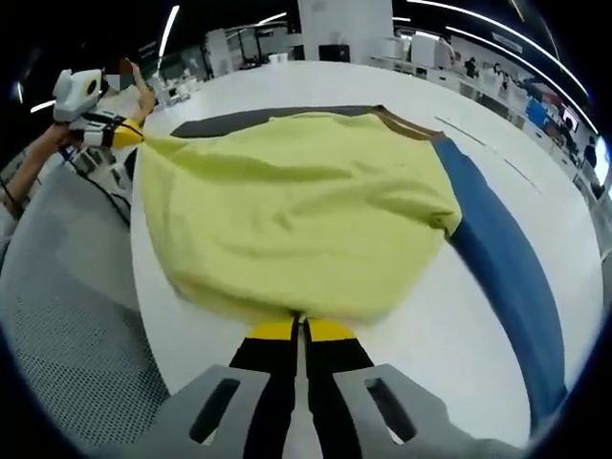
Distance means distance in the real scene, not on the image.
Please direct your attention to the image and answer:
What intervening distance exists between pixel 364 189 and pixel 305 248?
80 mm

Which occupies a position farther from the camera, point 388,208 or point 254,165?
point 254,165

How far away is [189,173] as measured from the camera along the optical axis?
8.63 inches

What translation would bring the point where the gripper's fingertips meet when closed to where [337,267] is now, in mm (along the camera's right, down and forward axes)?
(13, -30, 11)

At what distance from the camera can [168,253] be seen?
6.06 inches

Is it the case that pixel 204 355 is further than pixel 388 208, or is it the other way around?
pixel 388 208

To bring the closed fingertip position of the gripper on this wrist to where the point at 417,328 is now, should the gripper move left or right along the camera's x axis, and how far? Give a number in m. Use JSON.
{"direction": "right", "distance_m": 0.067}

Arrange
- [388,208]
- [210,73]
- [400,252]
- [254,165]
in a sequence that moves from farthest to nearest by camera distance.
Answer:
[210,73] → [254,165] → [388,208] → [400,252]

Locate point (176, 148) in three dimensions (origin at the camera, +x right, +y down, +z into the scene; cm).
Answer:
(-17.6, -11.5, 22.7)

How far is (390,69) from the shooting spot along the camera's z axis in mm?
2002

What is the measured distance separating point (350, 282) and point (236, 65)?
6.045 meters

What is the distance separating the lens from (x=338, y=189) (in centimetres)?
18.5

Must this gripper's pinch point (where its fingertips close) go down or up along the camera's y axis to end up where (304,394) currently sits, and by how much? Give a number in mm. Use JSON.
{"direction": "down", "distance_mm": 46}

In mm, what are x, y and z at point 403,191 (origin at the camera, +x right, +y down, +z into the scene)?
(93, -36, 169)

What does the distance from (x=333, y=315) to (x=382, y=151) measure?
19.8 centimetres

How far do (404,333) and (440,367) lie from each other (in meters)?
0.041

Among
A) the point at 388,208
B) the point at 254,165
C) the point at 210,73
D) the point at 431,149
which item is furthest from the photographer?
the point at 210,73

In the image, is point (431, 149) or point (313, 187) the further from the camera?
point (431, 149)

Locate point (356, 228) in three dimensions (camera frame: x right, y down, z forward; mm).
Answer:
(44, -2, 161)

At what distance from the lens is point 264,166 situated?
0.651 ft

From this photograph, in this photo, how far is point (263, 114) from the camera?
13.65 inches

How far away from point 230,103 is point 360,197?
0.494 metres

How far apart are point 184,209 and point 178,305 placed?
0.093m

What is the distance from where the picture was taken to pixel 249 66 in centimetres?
111.9

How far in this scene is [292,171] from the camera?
0.195 meters

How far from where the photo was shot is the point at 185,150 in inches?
8.77

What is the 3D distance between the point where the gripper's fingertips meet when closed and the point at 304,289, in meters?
0.020
